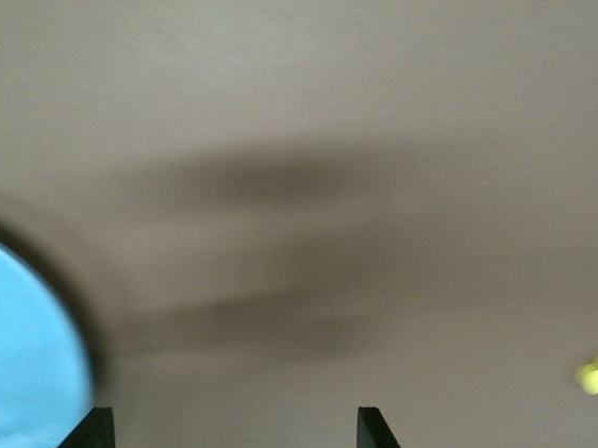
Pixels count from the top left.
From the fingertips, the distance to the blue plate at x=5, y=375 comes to 17.7 cm.
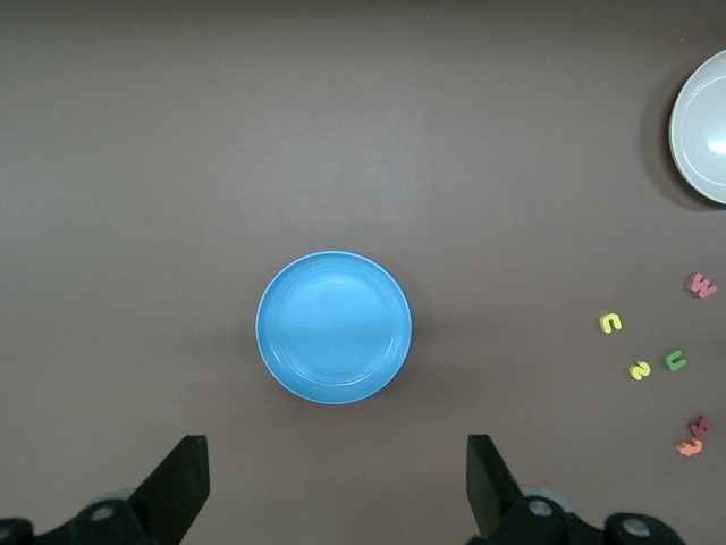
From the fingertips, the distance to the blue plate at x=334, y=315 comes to 41.5 cm.
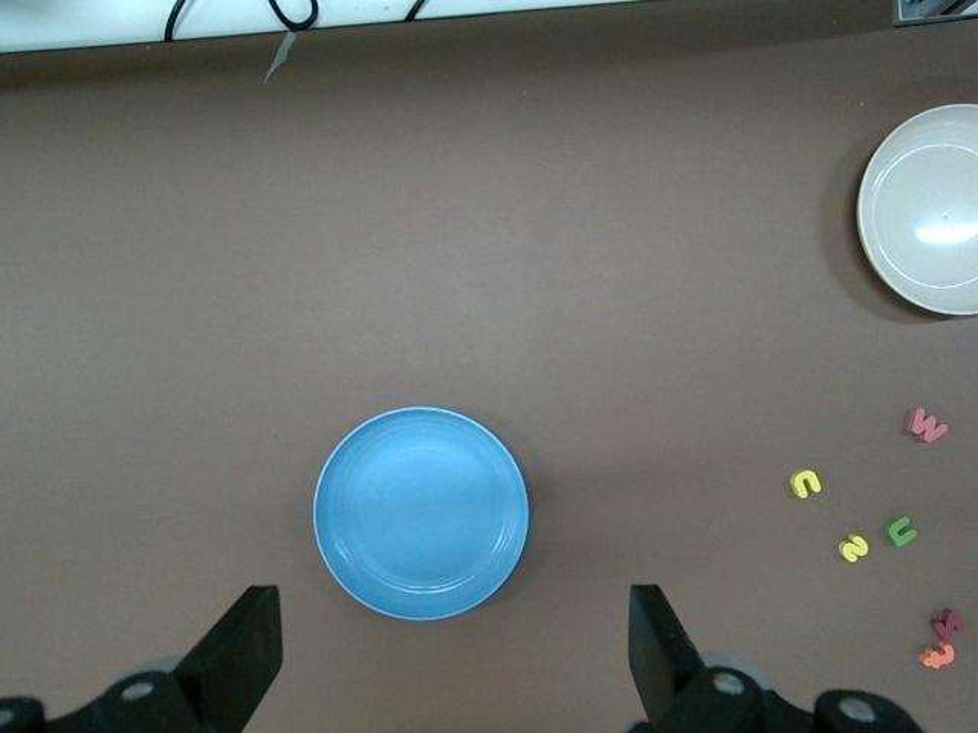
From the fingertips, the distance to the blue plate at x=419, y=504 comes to 40.9 cm.
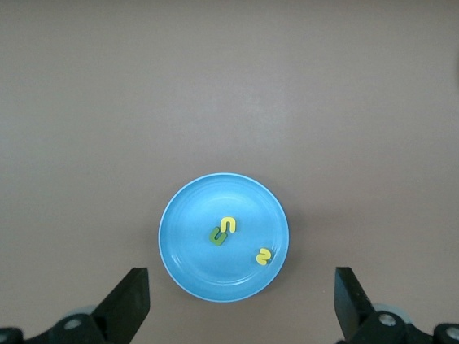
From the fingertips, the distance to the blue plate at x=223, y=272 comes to 36.1 cm.
